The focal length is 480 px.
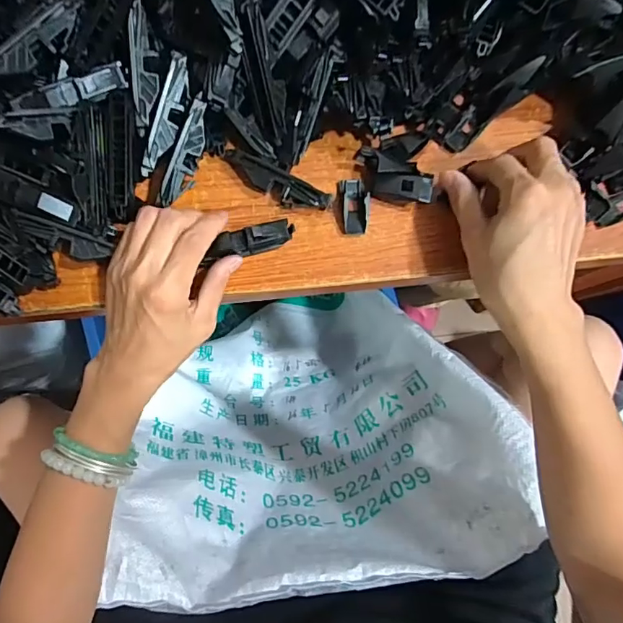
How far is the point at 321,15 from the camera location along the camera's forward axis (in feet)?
1.086

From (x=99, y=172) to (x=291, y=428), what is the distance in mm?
415

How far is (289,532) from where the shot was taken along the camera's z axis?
455 mm

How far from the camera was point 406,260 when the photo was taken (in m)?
0.367

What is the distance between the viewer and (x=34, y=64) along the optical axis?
304 mm

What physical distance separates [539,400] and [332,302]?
509 millimetres

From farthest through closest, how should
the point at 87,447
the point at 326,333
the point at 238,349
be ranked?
the point at 326,333 > the point at 238,349 > the point at 87,447

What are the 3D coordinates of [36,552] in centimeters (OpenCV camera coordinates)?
(-17.9, 15.7, 28.1)

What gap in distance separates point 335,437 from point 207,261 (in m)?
0.347

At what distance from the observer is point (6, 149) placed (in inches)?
12.38

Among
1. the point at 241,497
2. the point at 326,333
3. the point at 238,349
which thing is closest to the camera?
the point at 241,497

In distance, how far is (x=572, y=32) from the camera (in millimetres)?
367

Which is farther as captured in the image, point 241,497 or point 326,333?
point 326,333

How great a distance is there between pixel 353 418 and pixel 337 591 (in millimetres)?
262

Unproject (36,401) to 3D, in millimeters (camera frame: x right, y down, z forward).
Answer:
(-265, 87, 432)

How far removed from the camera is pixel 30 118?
0.977 feet

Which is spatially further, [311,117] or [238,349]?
[238,349]

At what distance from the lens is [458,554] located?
0.417 metres

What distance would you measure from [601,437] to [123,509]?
36.7 cm

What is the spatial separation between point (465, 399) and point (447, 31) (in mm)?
329

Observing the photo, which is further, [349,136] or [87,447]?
[349,136]

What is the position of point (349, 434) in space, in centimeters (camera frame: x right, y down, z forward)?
(4.6, 15.9, 60.2)

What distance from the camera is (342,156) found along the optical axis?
0.376 meters
